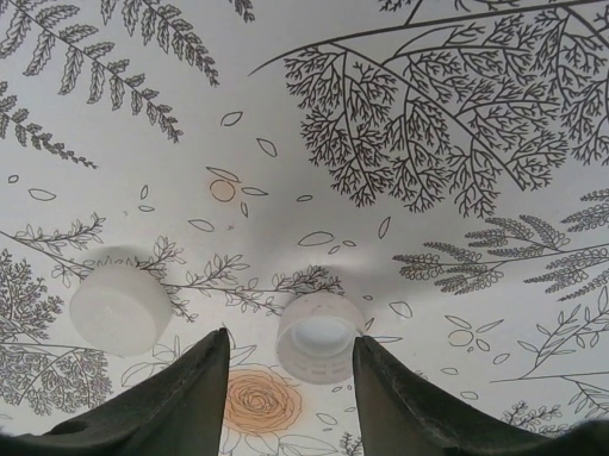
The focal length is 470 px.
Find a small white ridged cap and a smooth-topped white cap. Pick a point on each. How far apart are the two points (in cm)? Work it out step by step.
Small white ridged cap: at (321, 336), depth ≈ 16.1 cm
Smooth-topped white cap: at (120, 308), depth ≈ 15.5 cm
Offset in the image plane ≈ 6.7 cm
Depth offset = 16.1 − 15.5 = 0.6 cm
Total distance = √(offset in the image plane² + depth offset²) = √(6.7² + 0.6²) = 6.7 cm
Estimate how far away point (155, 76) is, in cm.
12.3
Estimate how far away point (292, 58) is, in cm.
11.7
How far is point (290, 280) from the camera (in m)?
0.156
